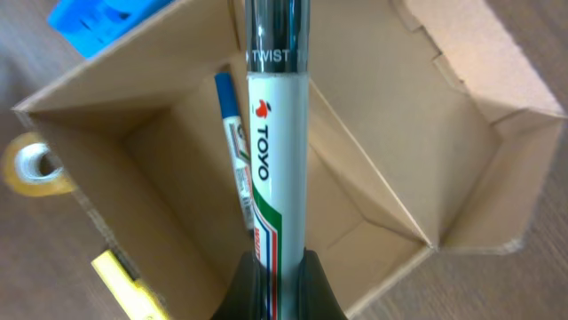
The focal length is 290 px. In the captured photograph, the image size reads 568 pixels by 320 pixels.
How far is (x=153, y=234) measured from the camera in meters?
0.189

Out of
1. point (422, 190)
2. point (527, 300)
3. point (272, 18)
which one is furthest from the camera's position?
point (527, 300)

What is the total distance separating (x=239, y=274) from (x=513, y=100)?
208 mm

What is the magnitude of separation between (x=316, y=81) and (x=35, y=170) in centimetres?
24.0

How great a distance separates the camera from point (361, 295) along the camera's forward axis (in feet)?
0.510

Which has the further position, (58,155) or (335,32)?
(335,32)

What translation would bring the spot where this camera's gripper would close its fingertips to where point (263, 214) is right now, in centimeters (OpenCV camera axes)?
(-0.4, -2.1, -2.2)

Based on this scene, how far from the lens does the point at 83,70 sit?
0.148 metres

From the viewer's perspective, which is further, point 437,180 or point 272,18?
point 437,180

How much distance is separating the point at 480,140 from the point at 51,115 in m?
0.260

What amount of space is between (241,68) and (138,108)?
0.304 ft

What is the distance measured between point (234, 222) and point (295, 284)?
17.9 centimetres

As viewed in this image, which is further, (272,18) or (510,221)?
(510,221)

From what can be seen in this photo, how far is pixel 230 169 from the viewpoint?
251 millimetres

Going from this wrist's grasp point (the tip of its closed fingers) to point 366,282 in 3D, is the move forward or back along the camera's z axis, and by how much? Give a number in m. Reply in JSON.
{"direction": "forward", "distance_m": 0.070}

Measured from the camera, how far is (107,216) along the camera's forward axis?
151mm

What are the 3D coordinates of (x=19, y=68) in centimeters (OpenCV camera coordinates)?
(-23.0, -7.9, 25.1)

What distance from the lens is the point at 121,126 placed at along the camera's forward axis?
0.224 metres

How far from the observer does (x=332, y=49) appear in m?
0.164

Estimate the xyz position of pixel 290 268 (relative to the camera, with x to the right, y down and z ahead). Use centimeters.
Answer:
(0.2, 2.9, 7.6)

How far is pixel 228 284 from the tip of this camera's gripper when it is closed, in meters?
0.173

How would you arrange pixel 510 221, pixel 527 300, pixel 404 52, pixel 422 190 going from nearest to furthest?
pixel 510 221
pixel 422 190
pixel 404 52
pixel 527 300

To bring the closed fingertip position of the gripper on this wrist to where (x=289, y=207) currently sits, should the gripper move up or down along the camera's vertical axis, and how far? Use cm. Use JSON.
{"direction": "up", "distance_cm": 2.3}

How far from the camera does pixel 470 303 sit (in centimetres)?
25.4

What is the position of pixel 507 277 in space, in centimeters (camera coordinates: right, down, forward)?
(20.4, 10.7, 25.7)

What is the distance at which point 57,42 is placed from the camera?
0.832ft

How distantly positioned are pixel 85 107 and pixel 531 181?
25.1 centimetres
